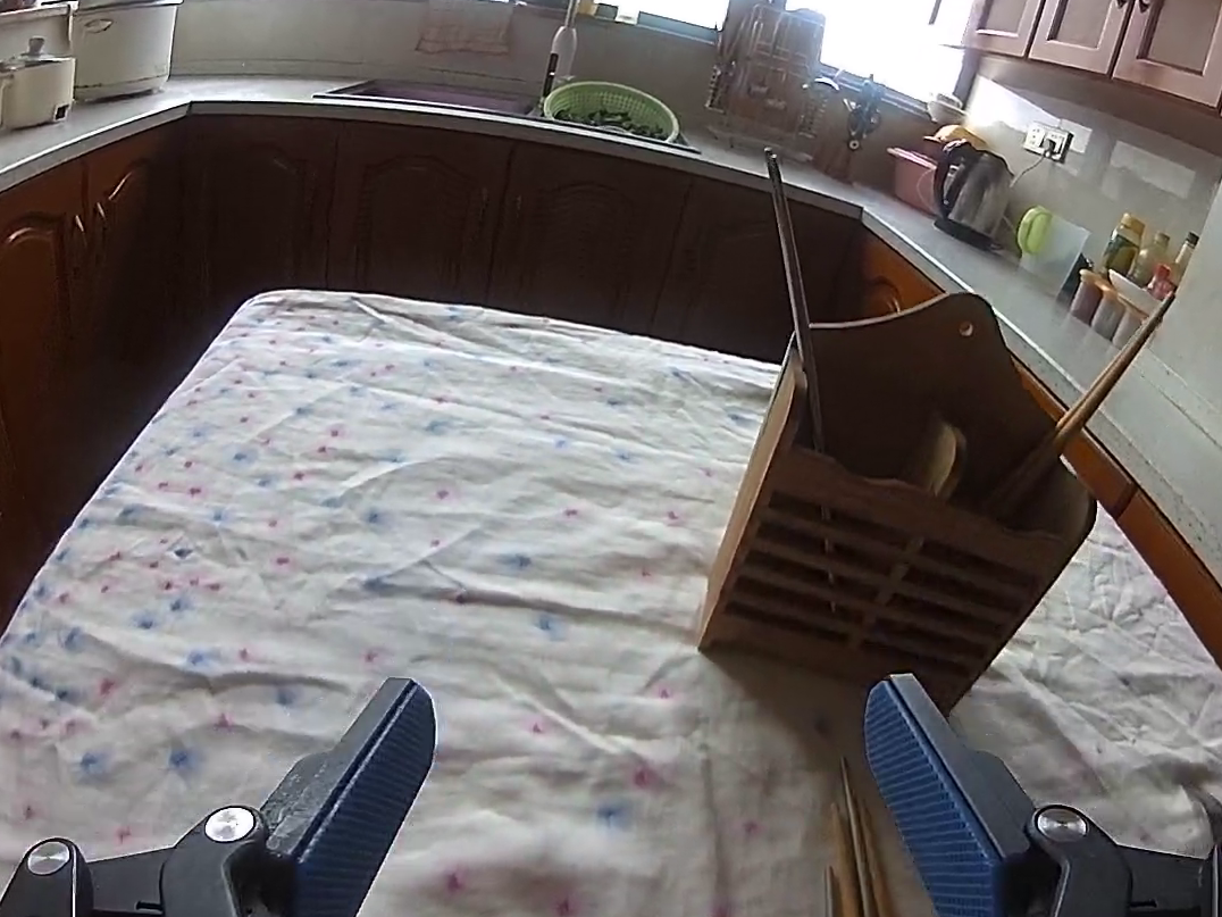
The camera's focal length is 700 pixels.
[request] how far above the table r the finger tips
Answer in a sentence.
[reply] The fingertips are 13.7 cm off the table.
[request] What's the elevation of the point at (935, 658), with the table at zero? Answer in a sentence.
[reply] Relative to the table, the height of the point at (935, 658) is 3.0 cm.
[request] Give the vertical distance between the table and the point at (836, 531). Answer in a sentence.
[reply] The point at (836, 531) is 8.5 cm above the table.
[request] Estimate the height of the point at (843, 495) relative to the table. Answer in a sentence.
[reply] The point at (843, 495) is 10.2 cm above the table.
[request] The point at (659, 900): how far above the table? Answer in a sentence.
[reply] The point at (659, 900) is 0.0 cm above the table.
